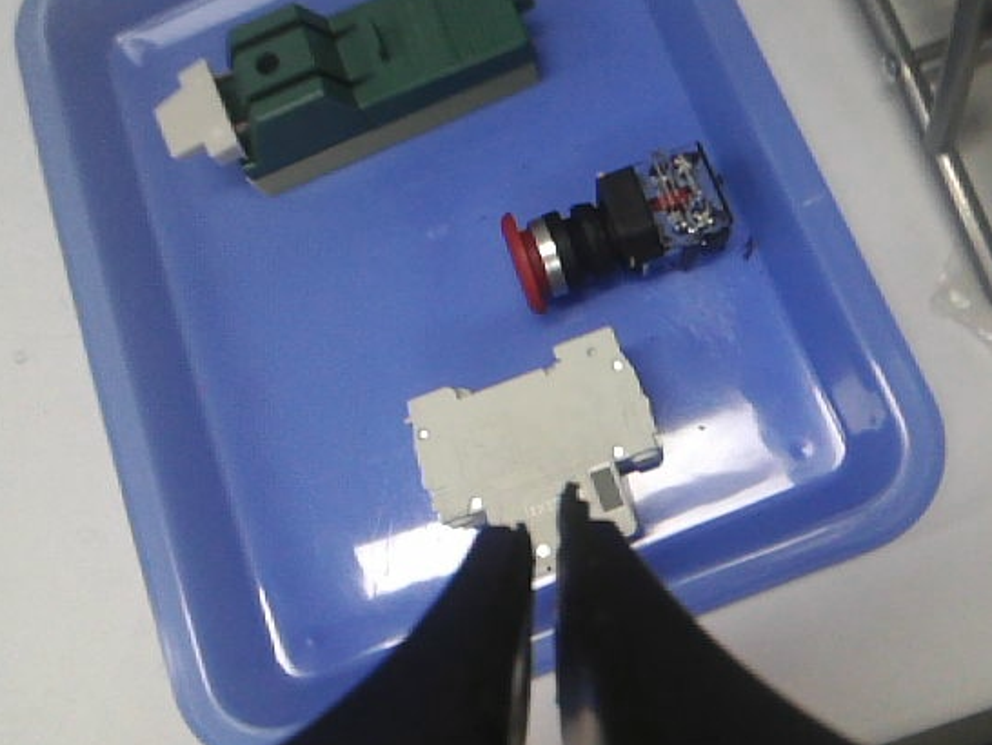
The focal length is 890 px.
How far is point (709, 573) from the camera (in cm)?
27.6
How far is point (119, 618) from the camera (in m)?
0.335
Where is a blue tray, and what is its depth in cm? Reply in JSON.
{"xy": [264, 333], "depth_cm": 34.6}
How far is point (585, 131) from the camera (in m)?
0.344
